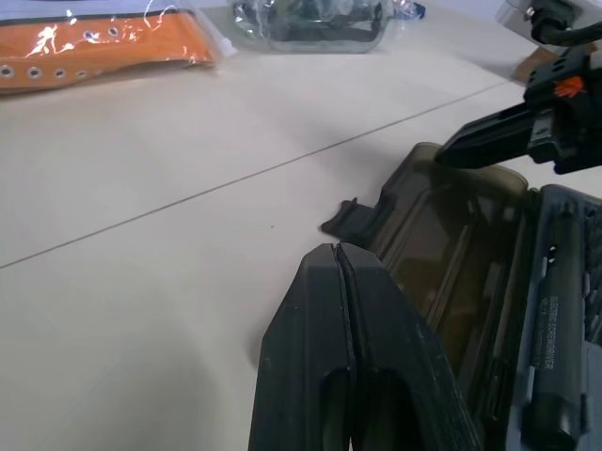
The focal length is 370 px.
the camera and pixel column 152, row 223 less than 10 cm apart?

No

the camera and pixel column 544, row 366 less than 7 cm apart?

No

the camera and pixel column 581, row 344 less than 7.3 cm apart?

No

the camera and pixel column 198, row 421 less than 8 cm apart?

No

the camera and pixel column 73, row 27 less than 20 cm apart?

No

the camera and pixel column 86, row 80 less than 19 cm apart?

No

